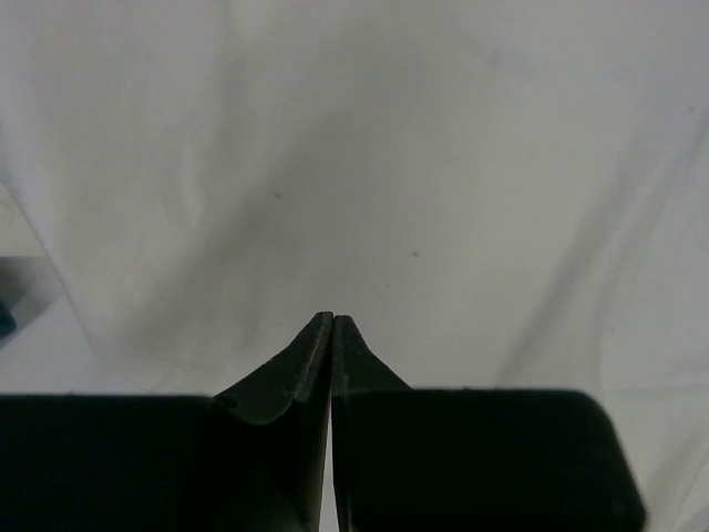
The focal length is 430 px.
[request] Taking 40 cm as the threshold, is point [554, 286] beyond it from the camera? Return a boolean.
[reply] false
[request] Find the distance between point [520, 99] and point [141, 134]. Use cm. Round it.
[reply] 15 cm
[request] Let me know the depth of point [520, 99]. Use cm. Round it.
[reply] 18 cm
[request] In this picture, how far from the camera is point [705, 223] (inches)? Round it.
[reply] 8 in
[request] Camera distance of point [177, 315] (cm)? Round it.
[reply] 19 cm
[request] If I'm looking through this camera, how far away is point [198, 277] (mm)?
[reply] 187 mm
